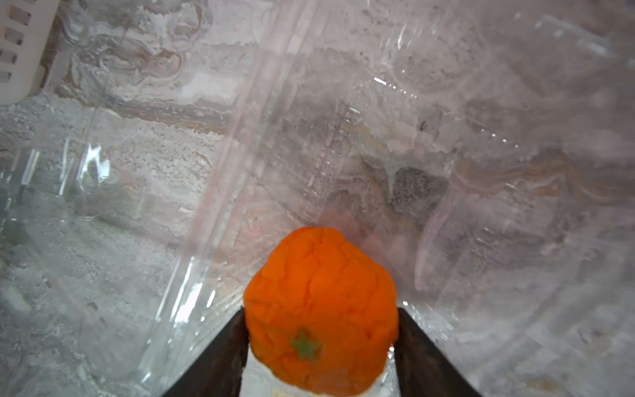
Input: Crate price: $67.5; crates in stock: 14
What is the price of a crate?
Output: The price of a crate is $67.5.
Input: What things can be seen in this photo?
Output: An orange fruit-like object, dark gripper fingers, clear packaging, part of a white slotted item
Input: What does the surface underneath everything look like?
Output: A marbled grey and white surface with brownish veins
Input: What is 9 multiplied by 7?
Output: 63
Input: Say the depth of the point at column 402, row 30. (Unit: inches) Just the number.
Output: 4.5
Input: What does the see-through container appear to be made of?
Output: Clear plastic
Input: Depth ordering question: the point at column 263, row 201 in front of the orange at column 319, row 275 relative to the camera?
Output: no
